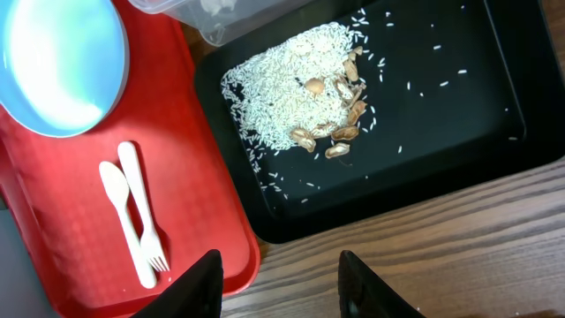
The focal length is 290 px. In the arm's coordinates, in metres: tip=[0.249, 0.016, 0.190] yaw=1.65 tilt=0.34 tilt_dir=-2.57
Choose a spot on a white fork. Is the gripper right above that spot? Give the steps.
White fork: at (142, 212)
Where the gripper would land: (313, 168)
Error right in the picture: about -0.197 m
Error up in the picture: about -0.059 m
Picture right, in the arm's axes = (cos(yaw), sin(yaw)) = (cos(1.65), sin(1.65)) = (-0.079, 0.997)
Picture up, in the arm's axes = (-sin(yaw), cos(yaw)) = (-0.997, -0.079)
Move = error right * picture right + error up * picture up = -0.197 * (-0.079, 0.997) + (-0.059) * (-0.997, -0.079) = (0.074, -0.192) m
New position = tip + move = (0.249, 0.016) + (0.074, -0.192) = (0.323, -0.176) m
Distance to move = sqrt(0.074^2 + (-0.192)^2) = 0.206 m
Lined up (within 0.02 m)? 0.206 >= 0.02, so no
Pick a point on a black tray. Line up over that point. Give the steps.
Black tray: at (459, 106)
Where the gripper would land: (313, 168)
Error right in the picture: about 0.129 m
Error up in the picture: about 0.061 m
Picture right, in the arm's axes = (cos(yaw), sin(yaw)) = (cos(1.65), sin(1.65)) = (-0.079, 0.997)
Picture up, in the arm's axes = (-sin(yaw), cos(yaw)) = (-0.997, -0.079)
Move = error right * picture right + error up * picture up = 0.129 * (-0.079, 0.997) + 0.061 * (-0.997, -0.079) = (-0.071, 0.124) m
New position = tip + move = (0.249, 0.016) + (-0.071, 0.124) = (0.178, 0.140) m
Distance to move = sqrt((-0.071)^2 + 0.124^2) = 0.143 m
Already lined up (within 0.02 m)? 0.143 >= 0.02, so no
